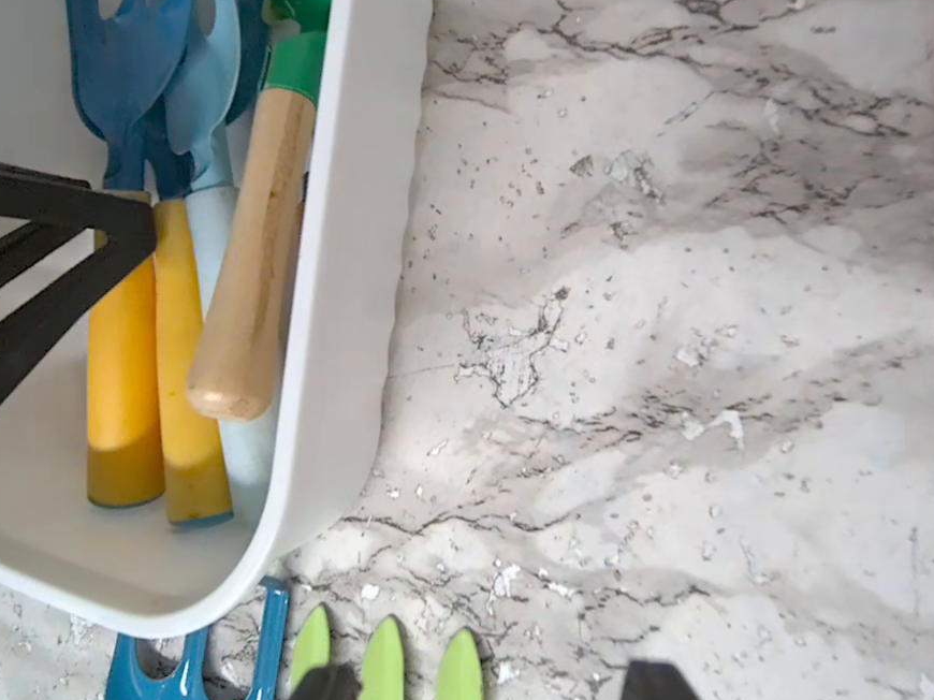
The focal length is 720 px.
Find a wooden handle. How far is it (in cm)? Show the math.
Location: (232, 385)
Endpoints: (224, 418), (303, 97)
Size in pixels = sqrt((303 - 224)^2 + (418 - 97)^2) = 331 px
Actual size ≈ 8.6 cm
Distance = focal length * actual size / size in pixels = 720 * 8.6 / 331 = 18.7 cm
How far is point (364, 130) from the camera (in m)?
0.187
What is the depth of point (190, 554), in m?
0.222
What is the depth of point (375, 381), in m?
0.220
